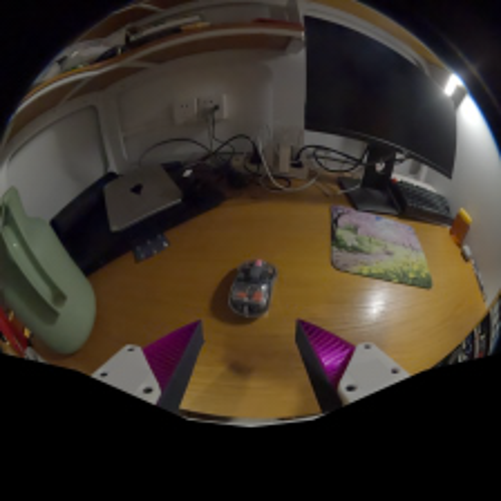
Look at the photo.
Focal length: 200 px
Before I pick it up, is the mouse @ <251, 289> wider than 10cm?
no
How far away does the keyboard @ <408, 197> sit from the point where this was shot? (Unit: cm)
about 41.2cm
